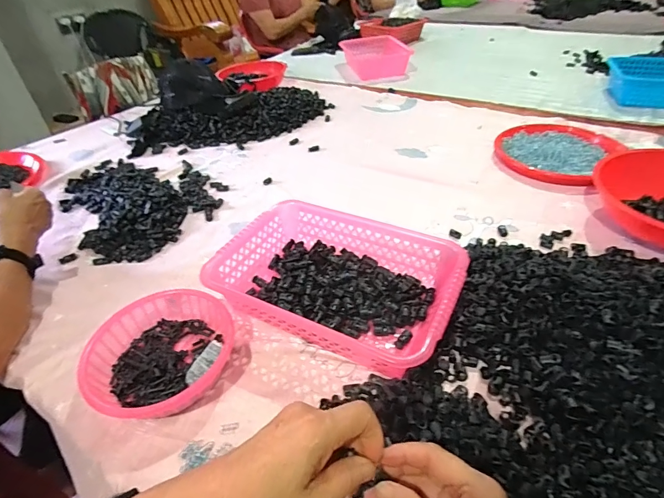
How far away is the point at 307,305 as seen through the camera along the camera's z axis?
50.0 centimetres

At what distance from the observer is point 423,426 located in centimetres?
36.8

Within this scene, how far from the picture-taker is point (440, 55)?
60.48 inches

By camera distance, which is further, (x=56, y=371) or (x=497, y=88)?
(x=497, y=88)

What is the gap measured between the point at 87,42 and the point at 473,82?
2281mm

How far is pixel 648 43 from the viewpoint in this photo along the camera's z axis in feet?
4.771

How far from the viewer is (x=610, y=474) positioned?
0.341 meters

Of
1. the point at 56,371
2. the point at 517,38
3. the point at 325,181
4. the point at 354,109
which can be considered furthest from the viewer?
the point at 517,38

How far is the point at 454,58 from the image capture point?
151.4 centimetres

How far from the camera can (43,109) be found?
2132 millimetres

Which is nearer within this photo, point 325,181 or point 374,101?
point 325,181

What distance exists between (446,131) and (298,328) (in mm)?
719

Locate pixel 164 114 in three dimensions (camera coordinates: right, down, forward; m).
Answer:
(-0.466, -0.372, 1.019)

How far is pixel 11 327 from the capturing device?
0.487m

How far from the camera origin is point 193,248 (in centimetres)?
62.9

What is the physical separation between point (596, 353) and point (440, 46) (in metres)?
1.608

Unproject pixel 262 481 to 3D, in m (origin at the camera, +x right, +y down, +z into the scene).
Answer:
(-0.043, 0.143, 0.227)

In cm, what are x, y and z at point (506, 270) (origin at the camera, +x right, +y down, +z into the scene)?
(23.6, 3.0, 51.5)

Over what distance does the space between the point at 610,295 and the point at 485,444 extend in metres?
0.226

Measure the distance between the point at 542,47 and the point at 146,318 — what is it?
1.791 m

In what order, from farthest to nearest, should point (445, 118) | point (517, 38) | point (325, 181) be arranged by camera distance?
point (517, 38) > point (445, 118) > point (325, 181)

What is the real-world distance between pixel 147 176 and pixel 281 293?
0.487m

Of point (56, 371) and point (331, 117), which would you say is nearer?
point (56, 371)
